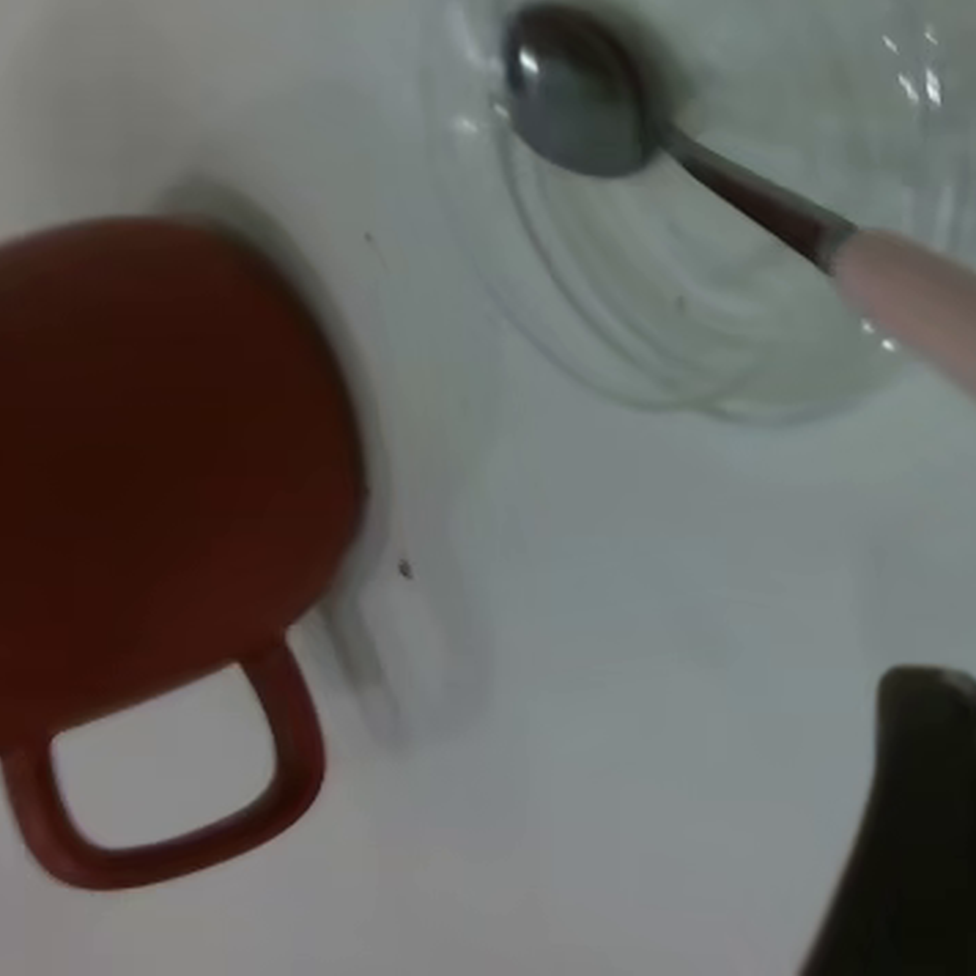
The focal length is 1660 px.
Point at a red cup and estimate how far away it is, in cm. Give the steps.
Position in the image: (108, 483)
Edge pixels: (106, 220), (106, 886)
Size in the image = 886 - 220 = 666 px
Real size ≈ 12.2 cm
Depth = focal length * real size / size in the image = 1660 * 12.2 / 666 = 30.4 cm
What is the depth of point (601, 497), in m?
0.282
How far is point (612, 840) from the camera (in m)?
0.310
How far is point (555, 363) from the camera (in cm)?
27.9
